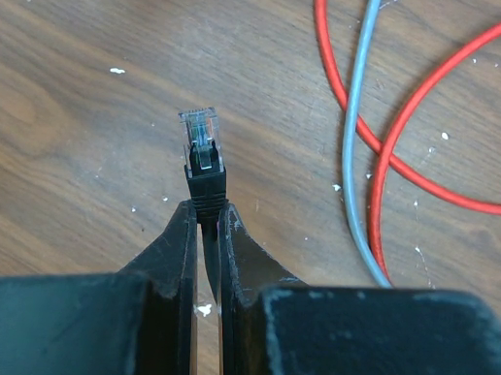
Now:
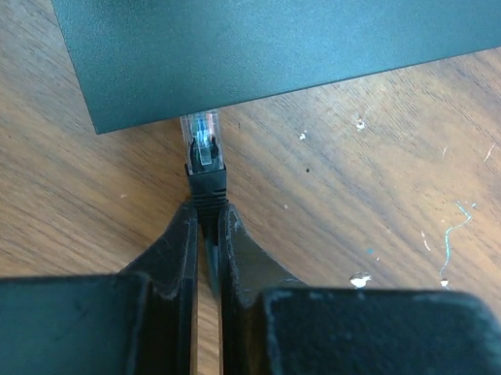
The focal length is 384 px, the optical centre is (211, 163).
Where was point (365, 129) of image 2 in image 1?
[168, 200]
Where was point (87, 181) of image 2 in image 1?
[26, 249]
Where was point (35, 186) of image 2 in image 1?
[1, 254]
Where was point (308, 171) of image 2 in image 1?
[142, 230]
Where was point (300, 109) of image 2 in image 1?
[127, 194]
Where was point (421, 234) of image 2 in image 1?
hidden
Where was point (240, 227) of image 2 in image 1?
on the gripper
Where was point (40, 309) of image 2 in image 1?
on the gripper
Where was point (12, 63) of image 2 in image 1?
out of view
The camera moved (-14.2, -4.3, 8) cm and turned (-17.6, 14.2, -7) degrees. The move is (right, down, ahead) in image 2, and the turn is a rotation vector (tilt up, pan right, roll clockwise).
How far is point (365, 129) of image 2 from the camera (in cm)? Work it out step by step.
Match in image 1: (168, 200)
Lens distortion: small
Corrected for the turn = (168, 200) rotated by (17.6, -14.2, 7) degrees = (67, 67)
Shift in x = 67 - 365 = -298 px
Pixels from centre = 67 - 211 = -144 px
Depth = (focal length × move right - pixels from centre × move ahead) / shift = (384 × (-14.2) - (-144) × 8) / (-298) = (-5452.8 - (-1152)) / (-298) = -4300.8 / (-298) = 14.4 cm
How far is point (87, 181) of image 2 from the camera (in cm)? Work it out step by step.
Match in image 1: (26, 249)
Lens distortion: small
Corrected for the turn = (26, 249) rotated by (17.6, -14.2, 7) degrees = (-110, 100)
Shift in x = -110 - 87 = -197 px
Pixels from centre = -110 - 211 = -321 px
Depth = (focal length × move right - pixels from centre × move ahead) / shift = (384 × (-14.2) - (-321) × 8) / (-197) = (-5452.8 - (-2568)) / (-197) = -2884.8 / (-197) = 14.6 cm
